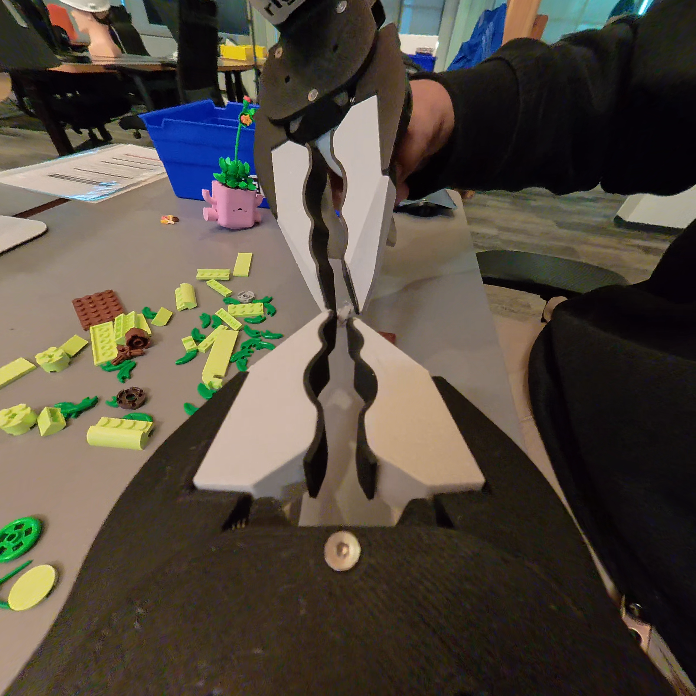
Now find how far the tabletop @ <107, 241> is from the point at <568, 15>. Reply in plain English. The tabletop @ <107, 241> lies at a distance from the point at <568, 15> of about 669.1cm.
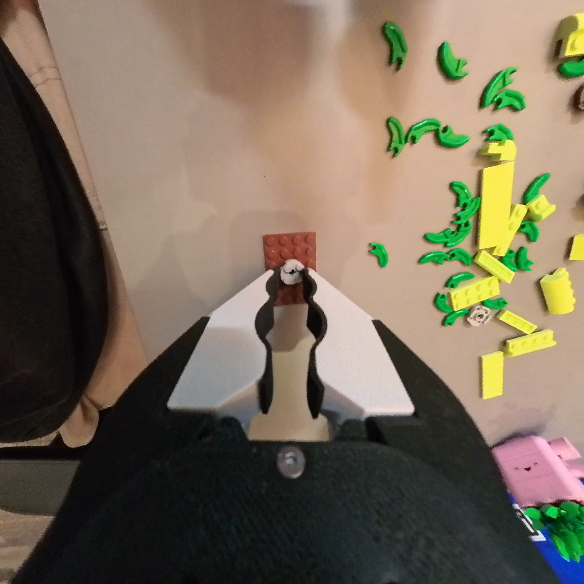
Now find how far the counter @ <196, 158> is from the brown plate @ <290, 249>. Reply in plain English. The counter @ <196, 158> lies at a distance from the brown plate @ <290, 249> of about 7.2cm.
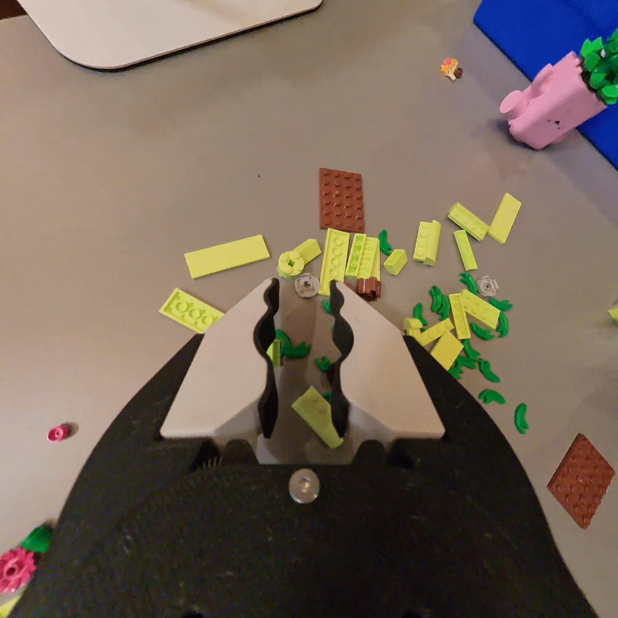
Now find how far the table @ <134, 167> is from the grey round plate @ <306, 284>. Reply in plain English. The table @ <134, 167> lies at a distance from the grey round plate @ <306, 284> of about 13.1cm.
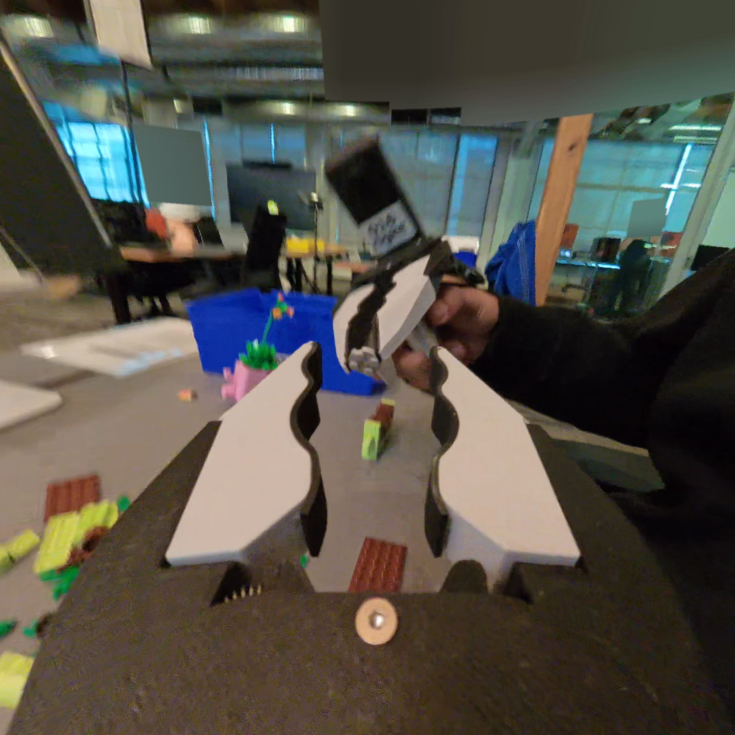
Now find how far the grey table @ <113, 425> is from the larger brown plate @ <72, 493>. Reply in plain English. The grey table @ <113, 425> lies at a distance from the larger brown plate @ <72, 493> of about 12.0cm.
